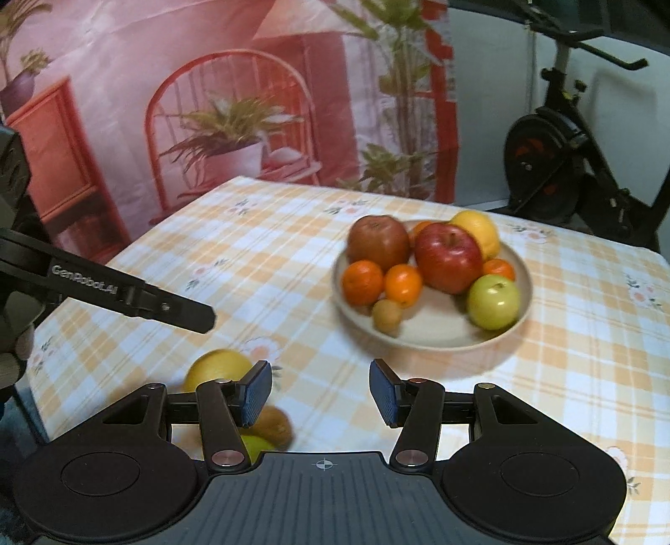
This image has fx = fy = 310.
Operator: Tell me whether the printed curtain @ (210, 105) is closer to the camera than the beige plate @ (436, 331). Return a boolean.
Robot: False
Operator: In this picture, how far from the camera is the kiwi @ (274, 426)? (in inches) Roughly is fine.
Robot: 7 in
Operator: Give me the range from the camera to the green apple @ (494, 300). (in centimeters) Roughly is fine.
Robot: 22 cm
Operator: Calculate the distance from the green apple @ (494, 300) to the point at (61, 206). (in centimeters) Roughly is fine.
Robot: 85 cm
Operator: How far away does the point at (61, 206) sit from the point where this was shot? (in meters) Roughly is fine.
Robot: 0.53 m
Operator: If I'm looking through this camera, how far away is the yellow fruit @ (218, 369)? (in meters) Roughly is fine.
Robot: 0.20 m
